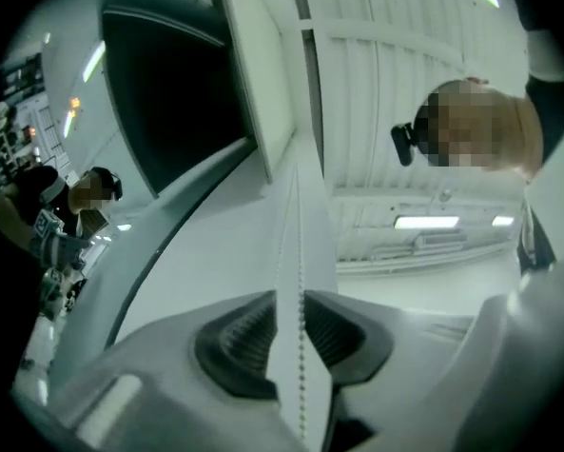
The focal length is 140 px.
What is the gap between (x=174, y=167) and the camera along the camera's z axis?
488 mm

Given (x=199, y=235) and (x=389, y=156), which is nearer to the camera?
(x=199, y=235)

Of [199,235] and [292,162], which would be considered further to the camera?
[292,162]

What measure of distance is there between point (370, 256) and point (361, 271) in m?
0.364

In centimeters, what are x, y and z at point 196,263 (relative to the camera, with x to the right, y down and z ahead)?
(-15.3, 6.7, 23.1)

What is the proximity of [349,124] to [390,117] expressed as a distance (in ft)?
1.349

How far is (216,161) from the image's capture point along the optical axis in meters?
0.641

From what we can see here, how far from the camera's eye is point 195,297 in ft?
0.606

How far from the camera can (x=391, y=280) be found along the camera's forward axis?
206.2cm

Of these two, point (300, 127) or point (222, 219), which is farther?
point (300, 127)

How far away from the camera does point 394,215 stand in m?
1.659

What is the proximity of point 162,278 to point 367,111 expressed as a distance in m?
1.647

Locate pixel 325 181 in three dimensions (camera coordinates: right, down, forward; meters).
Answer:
(0.419, -0.428, 1.301)

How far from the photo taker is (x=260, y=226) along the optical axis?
0.278 metres

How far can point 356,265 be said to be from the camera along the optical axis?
204.0 centimetres

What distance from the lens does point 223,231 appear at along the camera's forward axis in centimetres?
28.1

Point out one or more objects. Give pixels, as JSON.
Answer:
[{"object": "bead chain", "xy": [301, 349]}]

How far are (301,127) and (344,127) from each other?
1.636 feet
